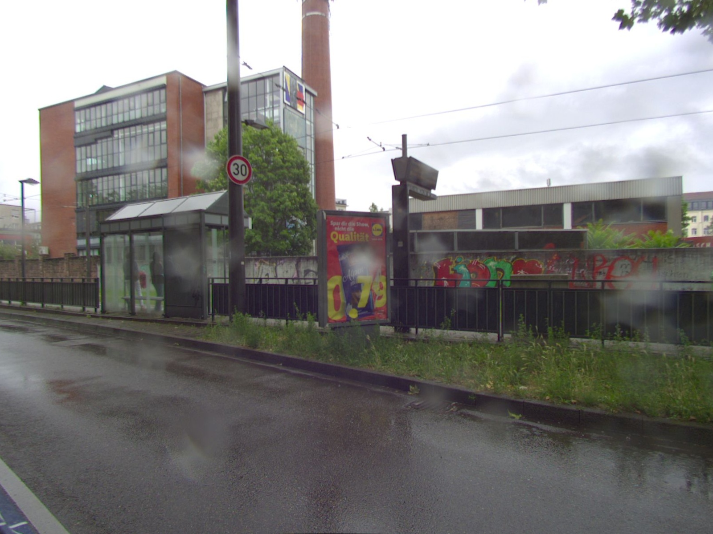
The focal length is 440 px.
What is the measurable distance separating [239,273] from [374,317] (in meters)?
15.8

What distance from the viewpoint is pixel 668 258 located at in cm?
1570

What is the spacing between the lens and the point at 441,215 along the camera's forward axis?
2410 centimetres

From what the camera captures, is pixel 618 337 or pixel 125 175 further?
pixel 125 175

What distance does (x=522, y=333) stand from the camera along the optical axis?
7134mm

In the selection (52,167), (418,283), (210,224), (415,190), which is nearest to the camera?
(418,283)

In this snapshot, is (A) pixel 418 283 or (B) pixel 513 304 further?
(A) pixel 418 283

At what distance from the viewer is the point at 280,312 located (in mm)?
9280

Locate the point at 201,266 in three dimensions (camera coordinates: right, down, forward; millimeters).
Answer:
(-3669, 0, 10321)

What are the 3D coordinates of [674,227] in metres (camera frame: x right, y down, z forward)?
(11.45, -1.39, 16.65)

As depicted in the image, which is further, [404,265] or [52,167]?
[52,167]

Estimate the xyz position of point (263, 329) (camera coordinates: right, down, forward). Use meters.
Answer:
(-1.64, 1.06, 7.75)

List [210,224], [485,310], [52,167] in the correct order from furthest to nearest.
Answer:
1. [52,167]
2. [210,224]
3. [485,310]

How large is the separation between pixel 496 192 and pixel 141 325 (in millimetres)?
18125

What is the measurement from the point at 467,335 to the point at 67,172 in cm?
4767

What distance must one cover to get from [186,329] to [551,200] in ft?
60.4

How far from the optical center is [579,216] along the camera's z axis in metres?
21.6

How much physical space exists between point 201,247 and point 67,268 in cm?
2683

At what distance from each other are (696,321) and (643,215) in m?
20.9

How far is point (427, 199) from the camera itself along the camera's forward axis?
375 inches

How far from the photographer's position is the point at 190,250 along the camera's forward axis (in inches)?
414

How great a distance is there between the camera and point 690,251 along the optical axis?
51.4 feet

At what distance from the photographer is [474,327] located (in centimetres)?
746
